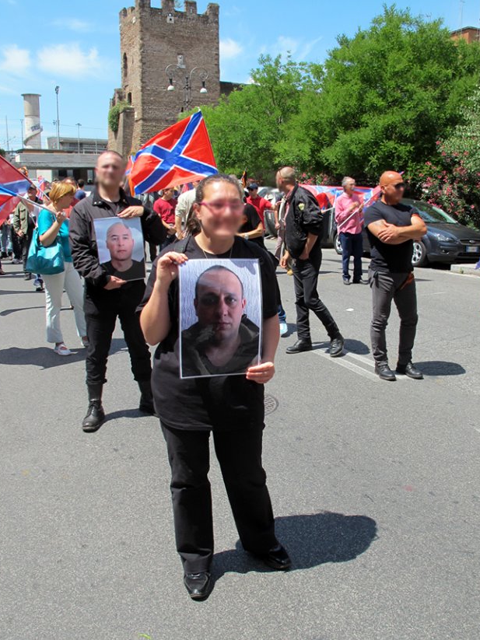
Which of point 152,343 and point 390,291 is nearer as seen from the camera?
point 152,343

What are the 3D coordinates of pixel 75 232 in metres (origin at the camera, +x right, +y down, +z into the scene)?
(-1.20, -0.63, 4.67)

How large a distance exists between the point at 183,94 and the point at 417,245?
56281 mm

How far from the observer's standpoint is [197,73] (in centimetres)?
6680

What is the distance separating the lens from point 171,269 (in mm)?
2542

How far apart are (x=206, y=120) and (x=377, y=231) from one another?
3833cm

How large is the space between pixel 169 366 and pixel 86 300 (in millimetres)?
2267

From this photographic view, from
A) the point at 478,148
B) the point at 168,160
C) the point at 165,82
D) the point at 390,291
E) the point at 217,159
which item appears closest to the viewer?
the point at 390,291

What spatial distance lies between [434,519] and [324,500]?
2.02 ft

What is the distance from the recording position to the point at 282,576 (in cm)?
296

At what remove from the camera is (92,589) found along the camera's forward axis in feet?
9.51

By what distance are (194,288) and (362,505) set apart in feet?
5.99

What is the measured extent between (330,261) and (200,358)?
1420 cm

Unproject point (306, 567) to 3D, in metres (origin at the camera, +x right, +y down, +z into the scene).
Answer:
(0.32, 1.18, 3.03)

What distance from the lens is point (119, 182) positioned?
15.2 ft

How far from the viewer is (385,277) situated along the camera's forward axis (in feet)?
19.3

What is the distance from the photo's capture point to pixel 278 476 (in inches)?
159

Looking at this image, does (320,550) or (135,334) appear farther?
(135,334)

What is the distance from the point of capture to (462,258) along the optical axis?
15.3m

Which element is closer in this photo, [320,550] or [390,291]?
[320,550]

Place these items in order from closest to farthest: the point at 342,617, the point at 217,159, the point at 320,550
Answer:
the point at 342,617 < the point at 320,550 < the point at 217,159

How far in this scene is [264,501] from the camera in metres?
2.93

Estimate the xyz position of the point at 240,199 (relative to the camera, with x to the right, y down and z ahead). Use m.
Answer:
(0.00, -0.49, 2.62)
